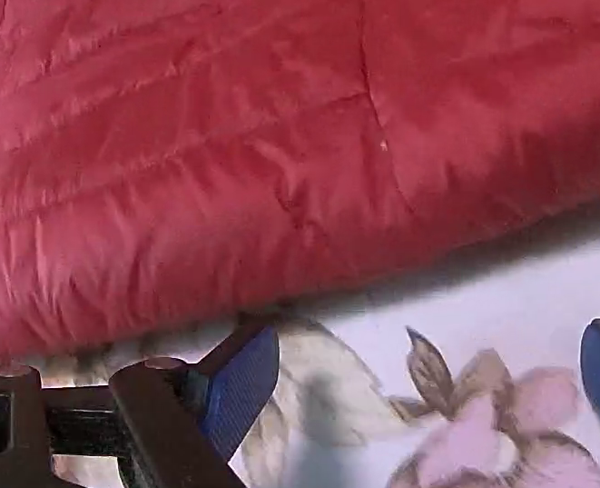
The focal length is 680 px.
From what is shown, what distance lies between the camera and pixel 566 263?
0.165 m

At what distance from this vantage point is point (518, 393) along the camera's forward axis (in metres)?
0.154

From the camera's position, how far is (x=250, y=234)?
175 mm

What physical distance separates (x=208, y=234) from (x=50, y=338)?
8.3 centimetres

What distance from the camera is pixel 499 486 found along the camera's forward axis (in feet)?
0.473

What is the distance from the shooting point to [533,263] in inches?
6.72

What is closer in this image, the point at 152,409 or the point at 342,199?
the point at 152,409

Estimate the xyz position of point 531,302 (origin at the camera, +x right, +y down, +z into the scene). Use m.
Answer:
(0.058, 0.016, 0.165)

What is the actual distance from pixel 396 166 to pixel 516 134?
30mm

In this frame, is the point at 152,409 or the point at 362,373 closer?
the point at 152,409

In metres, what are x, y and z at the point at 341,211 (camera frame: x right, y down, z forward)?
(0.010, -0.008, 0.165)

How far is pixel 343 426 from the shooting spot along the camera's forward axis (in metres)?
0.175

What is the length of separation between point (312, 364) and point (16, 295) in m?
0.107

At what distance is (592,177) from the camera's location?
0.146 metres

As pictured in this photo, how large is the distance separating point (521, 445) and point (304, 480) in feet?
0.190

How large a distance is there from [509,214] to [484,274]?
0.082ft

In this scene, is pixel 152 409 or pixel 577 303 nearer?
pixel 152 409

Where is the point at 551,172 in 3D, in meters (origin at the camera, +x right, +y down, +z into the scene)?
(0.057, -0.016, 0.147)

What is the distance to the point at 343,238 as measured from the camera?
6.58 inches

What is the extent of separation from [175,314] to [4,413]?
0.372 ft

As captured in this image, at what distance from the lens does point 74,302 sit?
0.208 metres
